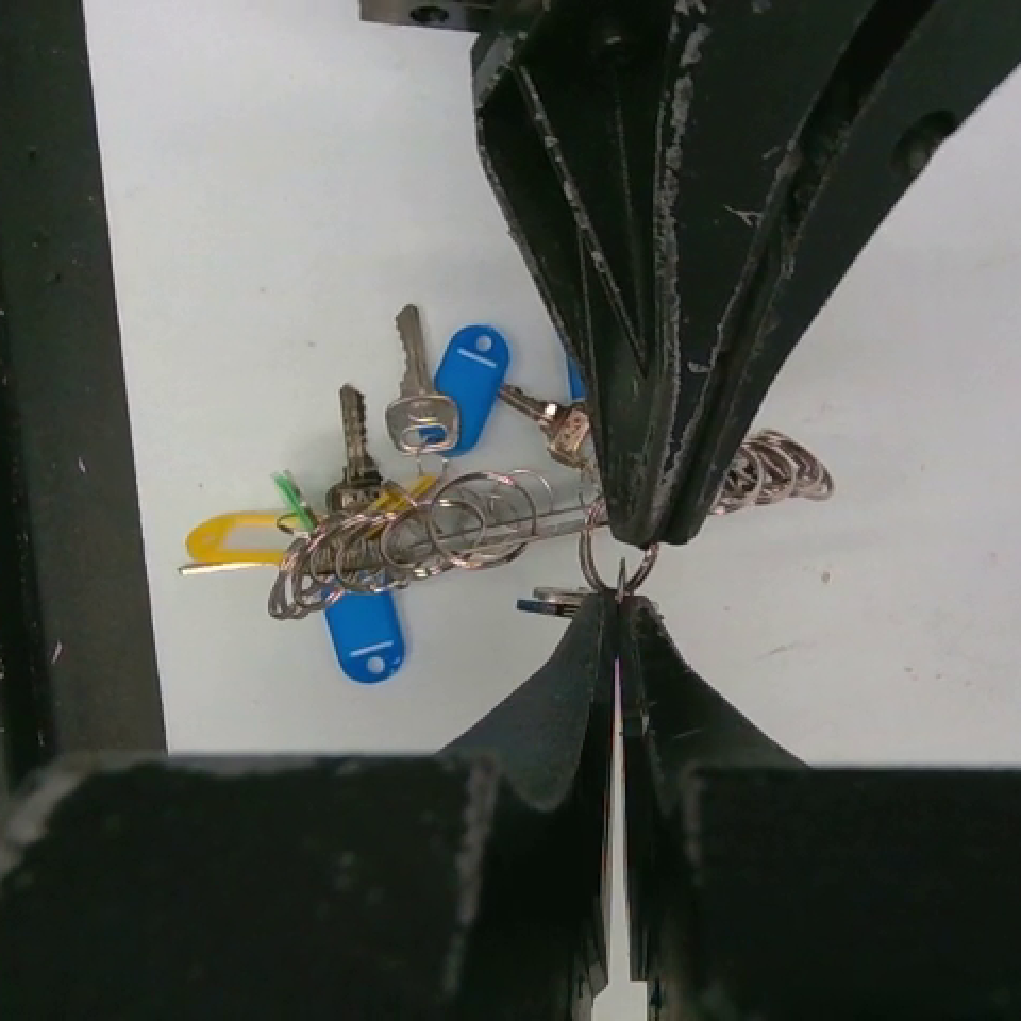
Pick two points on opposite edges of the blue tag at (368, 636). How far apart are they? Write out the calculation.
Real size ≈ 2.2 cm
Opposite edges: (334, 645), (398, 629)
Apparent size = √((398 − 334)² + (645 − 629)²) = 66 px
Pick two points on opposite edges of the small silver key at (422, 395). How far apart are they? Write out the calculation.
Real size ≈ 4.5 cm
Opposite edges: (422, 328), (422, 454)
Apparent size = 454 − 328 = 126 px
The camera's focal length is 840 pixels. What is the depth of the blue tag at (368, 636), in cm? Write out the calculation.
Depth = focal length × real size ÷ apparent size = 840 × 2.2 ÷ 66 = 28.0 cm
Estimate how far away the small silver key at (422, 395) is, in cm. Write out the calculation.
Depth = focal length × real size ÷ apparent size = 840 × 4.5 ÷ 126 = 30.0 cm
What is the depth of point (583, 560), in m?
0.310
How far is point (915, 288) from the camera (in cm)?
36.6
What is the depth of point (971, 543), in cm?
37.5
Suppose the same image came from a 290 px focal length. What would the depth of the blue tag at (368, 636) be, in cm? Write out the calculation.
Depth = focal length × real size ÷ apparent size = 290 × 2.2 ÷ 66 = 9.7 cm
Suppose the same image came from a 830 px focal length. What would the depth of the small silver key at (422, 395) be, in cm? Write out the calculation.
Depth = focal length × real size ÷ apparent size = 830 × 4.5 ÷ 126 = 29.6 cm
